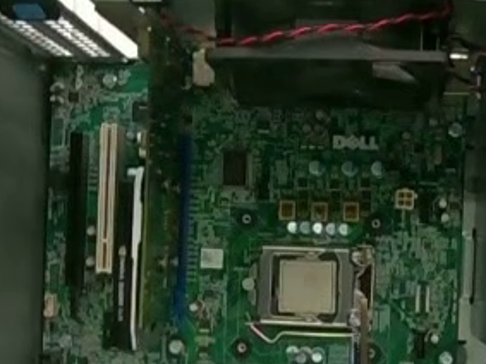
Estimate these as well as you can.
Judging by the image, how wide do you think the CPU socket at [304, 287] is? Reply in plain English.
Somewhere near 5.4cm.
